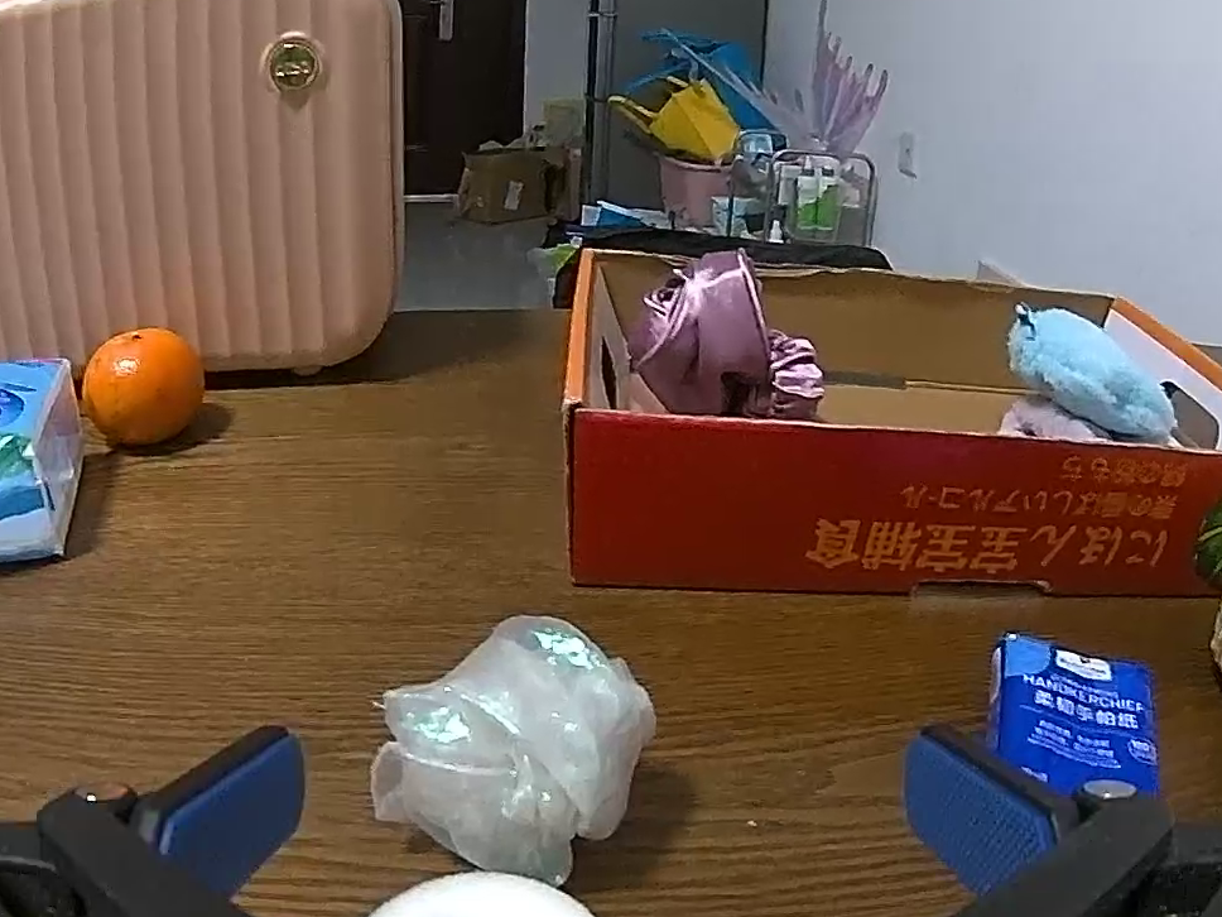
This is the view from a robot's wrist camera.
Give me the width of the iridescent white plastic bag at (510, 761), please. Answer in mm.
roughly 58 mm
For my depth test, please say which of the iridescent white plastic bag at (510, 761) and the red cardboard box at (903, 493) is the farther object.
the red cardboard box
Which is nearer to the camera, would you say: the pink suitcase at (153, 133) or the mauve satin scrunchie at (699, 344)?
the mauve satin scrunchie
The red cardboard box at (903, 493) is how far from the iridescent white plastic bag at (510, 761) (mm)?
roughly 186 mm
